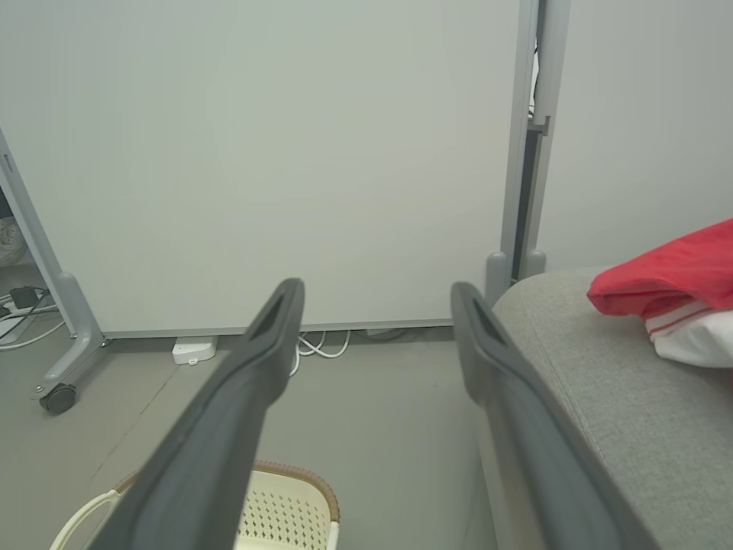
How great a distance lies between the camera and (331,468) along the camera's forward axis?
63.4 centimetres

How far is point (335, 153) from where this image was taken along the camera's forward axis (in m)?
0.688

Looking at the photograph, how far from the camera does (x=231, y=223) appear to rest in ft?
2.505

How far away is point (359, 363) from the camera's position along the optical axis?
0.859 meters

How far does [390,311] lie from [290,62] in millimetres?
521

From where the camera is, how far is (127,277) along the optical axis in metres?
0.839

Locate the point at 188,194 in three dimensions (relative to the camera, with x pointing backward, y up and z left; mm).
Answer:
(-741, 158, 347)

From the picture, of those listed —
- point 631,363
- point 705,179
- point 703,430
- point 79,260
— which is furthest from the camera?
point 79,260

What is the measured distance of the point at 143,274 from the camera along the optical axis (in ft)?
2.731

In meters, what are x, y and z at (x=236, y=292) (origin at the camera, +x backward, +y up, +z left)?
(-0.840, -0.038, 0.288)

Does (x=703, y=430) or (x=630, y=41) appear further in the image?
(x=630, y=41)

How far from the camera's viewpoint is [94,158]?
28.28 inches

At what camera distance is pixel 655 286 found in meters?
0.271

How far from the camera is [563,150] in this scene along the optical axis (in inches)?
25.94

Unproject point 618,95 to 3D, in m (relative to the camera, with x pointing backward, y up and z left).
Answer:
(-0.608, 0.308, -0.432)

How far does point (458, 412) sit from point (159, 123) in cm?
77.1

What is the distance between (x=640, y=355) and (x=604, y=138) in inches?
19.84

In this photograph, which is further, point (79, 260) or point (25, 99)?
point (79, 260)

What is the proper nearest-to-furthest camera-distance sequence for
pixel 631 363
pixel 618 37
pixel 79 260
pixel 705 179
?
1. pixel 631 363
2. pixel 618 37
3. pixel 705 179
4. pixel 79 260

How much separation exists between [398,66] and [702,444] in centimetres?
62.4

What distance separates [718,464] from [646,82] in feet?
2.101

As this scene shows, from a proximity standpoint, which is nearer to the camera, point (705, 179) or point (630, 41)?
point (630, 41)

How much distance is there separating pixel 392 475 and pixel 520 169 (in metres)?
0.583
